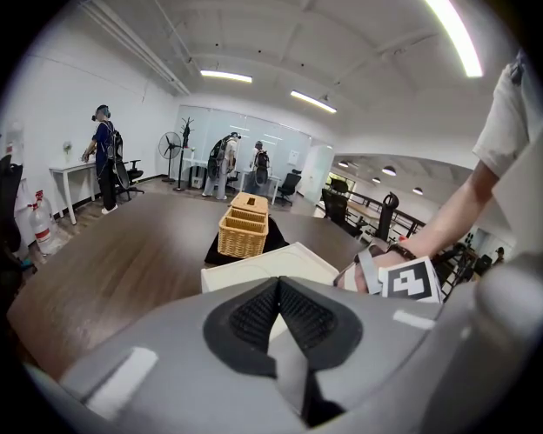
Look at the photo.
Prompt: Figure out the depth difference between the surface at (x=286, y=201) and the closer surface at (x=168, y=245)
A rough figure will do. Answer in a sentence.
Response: The surface at (x=286, y=201) is farther from the camera than the surface at (x=168, y=245) by 3.7 meters.

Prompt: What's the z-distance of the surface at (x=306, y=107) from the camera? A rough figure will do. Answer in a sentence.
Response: Measured from the camera, the surface at (x=306, y=107) is 3.2 meters away.

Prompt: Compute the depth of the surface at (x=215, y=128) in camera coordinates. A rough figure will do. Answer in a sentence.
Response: Seen from the camera, the surface at (x=215, y=128) lies at a depth of 3.2 meters.

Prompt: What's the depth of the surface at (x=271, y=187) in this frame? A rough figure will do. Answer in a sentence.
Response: The estimated depth of the surface at (x=271, y=187) from the camera is 3.7 meters.

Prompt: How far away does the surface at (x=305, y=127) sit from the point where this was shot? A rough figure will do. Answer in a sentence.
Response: The camera sees the surface at (x=305, y=127) at a depth of 3.5 meters.

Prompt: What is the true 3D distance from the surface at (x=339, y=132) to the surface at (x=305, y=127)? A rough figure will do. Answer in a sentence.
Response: The 3D distance between the surface at (x=339, y=132) and the surface at (x=305, y=127) comes to 1.3 meters.

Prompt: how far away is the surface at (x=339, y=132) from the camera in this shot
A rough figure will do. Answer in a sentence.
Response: The surface at (x=339, y=132) lies at roughly 3.7 meters from the camera.

